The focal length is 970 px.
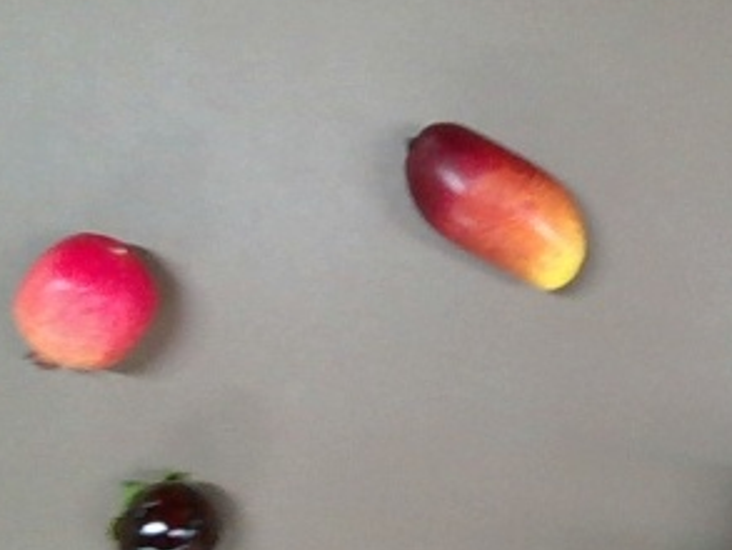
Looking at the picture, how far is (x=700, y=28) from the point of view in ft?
1.911

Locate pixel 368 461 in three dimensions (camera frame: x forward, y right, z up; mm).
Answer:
(608, 2, -117)

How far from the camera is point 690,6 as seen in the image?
0.584 meters

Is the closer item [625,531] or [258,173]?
[625,531]

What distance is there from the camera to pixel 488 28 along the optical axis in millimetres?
602

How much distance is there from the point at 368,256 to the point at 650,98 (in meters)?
0.200

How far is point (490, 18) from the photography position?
1.973ft

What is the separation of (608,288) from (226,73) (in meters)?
0.272

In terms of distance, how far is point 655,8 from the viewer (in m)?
0.587

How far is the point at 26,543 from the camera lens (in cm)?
63.9

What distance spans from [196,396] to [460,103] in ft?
0.809

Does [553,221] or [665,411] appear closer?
[553,221]

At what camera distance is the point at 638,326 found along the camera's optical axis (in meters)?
0.585

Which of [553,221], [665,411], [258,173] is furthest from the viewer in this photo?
[258,173]

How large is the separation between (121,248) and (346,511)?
20.9cm

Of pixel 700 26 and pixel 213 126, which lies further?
pixel 213 126

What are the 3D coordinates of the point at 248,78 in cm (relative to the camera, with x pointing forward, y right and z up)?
(62.3, -7.1, 12.1)

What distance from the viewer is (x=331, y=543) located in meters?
0.610

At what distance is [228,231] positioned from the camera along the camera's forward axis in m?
0.624

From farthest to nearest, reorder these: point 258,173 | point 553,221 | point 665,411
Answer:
1. point 258,173
2. point 665,411
3. point 553,221

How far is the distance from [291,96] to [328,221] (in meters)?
0.081

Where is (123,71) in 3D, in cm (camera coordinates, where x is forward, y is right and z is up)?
(63.4, -14.8, 12.6)

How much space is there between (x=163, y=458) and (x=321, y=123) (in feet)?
0.763
